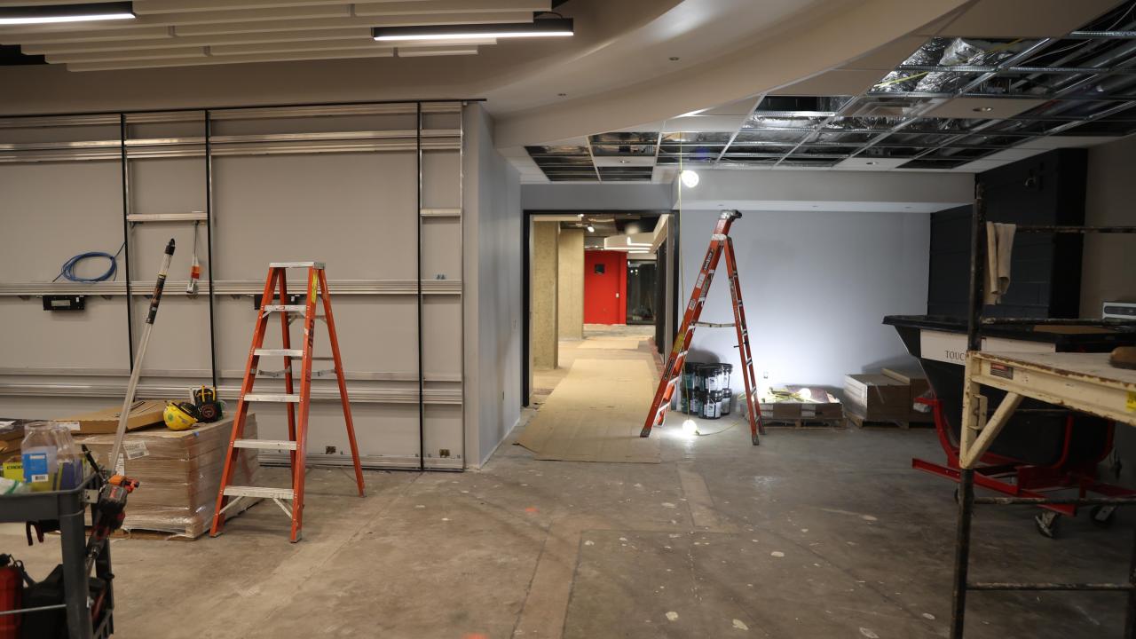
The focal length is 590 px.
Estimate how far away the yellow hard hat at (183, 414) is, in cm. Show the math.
Edge pixels: (163, 418), (198, 418)
Physical size ~ 21.4 cm
Apparent size = 198 - 163 = 35 px
Distance from the camera = focal length * physical size / apparent size = 590 * 21.4 / 35 = 360.7 cm
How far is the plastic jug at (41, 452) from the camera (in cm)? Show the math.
Edge pixels: (37, 421), (40, 491)
Physical size ~ 23.8 cm
Apparent size = sqrt((40 - 37)**2 + (491 - 421)**2) = 70 px
Distance from the camera = focal length * physical size / apparent size = 590 * 23.8 / 70 = 200.6 cm
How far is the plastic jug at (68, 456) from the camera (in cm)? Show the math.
Edge pixels: (61, 425), (67, 490)
Physical size ~ 22.5 cm
Apparent size = sqrt((67 - 61)**2 + (490 - 425)**2) = 65 px
Distance from the camera = focal length * physical size / apparent size = 590 * 22.5 / 65 = 204.2 cm
